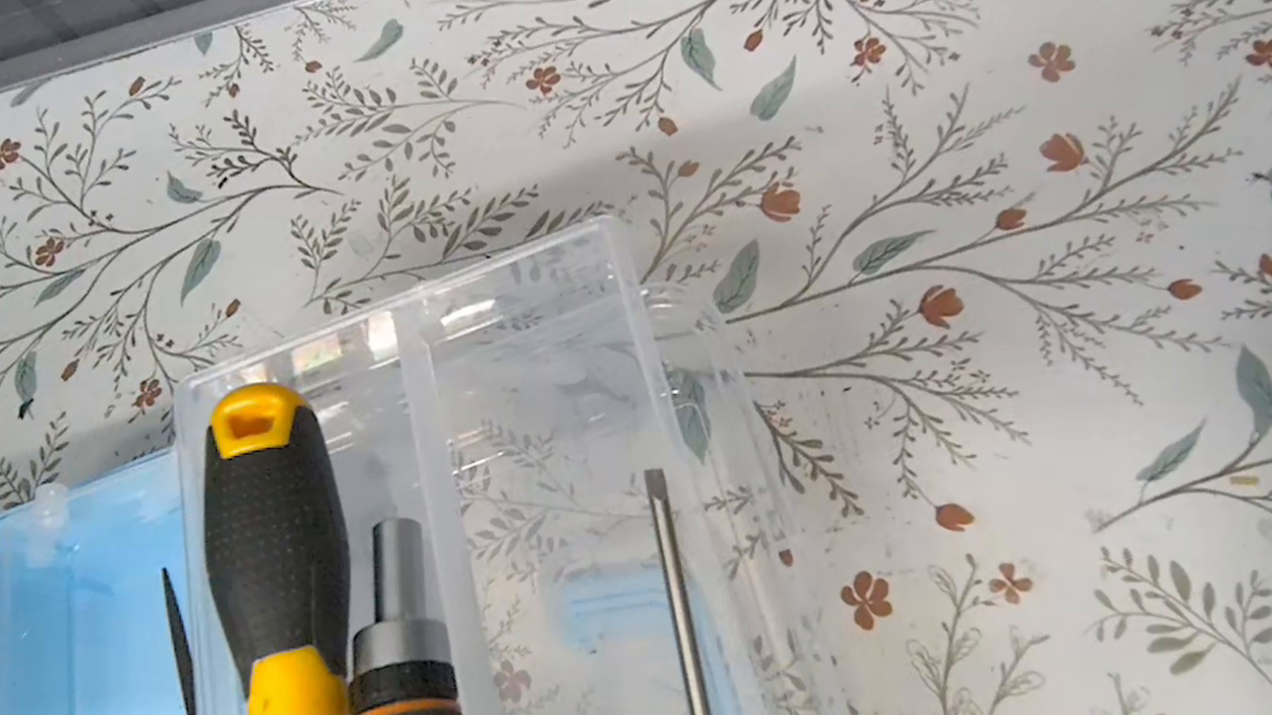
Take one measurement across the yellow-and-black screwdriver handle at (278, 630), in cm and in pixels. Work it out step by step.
Real span ≈ 2.7 cm
Edges: (225, 639), (347, 620)
Span in pixels = √((347 − 225)² + (639 − 620)²) = 123 px
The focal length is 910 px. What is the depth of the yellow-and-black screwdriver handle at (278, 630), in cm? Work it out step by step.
Distance = focal length × real span ÷ span in pixels = 910 × 2.7 ÷ 123 = 20.0 cm
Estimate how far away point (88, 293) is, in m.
0.44
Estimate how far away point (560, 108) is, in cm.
40.6
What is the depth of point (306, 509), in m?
0.21
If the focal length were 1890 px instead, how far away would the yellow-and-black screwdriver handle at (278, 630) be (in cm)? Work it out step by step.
Distance = focal length × real span ÷ span in pixels = 1890 × 2.7 ÷ 123 = 41.5 cm
